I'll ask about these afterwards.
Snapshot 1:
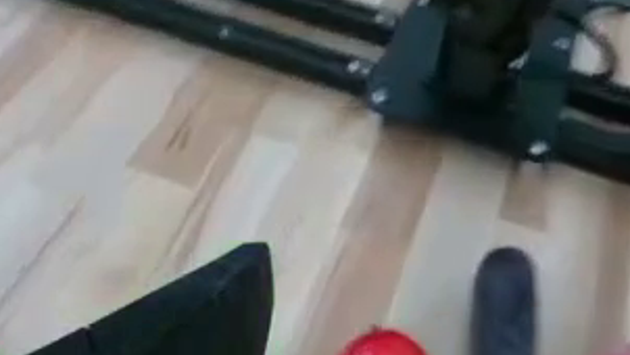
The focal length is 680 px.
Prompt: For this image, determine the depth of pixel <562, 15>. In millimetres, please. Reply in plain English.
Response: Looking through the camera, pixel <562, 15> is about 509 mm away.

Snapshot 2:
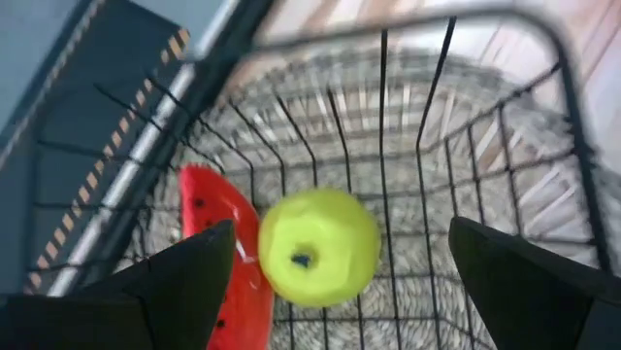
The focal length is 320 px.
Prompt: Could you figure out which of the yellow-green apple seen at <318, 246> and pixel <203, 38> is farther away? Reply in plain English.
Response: Ranking the yellow-green apple seen at <318, 246> and pixel <203, 38> by depth, the farther comes out as pixel <203, 38>.

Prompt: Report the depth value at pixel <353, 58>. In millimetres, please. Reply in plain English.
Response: From the lens, pixel <353, 58> is about 251 mm away.

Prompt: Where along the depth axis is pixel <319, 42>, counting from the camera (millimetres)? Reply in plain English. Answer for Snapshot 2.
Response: From the lens, pixel <319, 42> is about 129 mm away.

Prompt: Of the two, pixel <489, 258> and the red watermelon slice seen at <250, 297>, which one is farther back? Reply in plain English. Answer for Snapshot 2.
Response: Between pixel <489, 258> and the red watermelon slice seen at <250, 297>, the more distant from the lens is the red watermelon slice seen at <250, 297>.

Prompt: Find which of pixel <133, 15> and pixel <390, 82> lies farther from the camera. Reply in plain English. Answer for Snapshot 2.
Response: Measured from the camera, the farther of pixel <133, 15> and pixel <390, 82> is pixel <133, 15>.

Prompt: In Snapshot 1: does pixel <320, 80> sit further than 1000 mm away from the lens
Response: no

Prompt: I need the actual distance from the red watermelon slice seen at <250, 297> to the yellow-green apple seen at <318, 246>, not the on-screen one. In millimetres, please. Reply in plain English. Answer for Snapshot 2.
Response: The distance of the red watermelon slice seen at <250, 297> from the yellow-green apple seen at <318, 246> is about 60 mm.

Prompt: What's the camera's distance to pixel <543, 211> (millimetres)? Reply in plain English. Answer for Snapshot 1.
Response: Relative to the camera, pixel <543, 211> sits at a depth of 416 mm.

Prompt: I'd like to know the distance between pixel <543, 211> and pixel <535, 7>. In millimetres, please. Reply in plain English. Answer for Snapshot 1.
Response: The Euclidean distance from pixel <543, 211> to pixel <535, 7> measures 131 mm.

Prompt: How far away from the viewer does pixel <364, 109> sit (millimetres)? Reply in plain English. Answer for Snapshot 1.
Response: The image puts pixel <364, 109> at a depth of 464 mm.

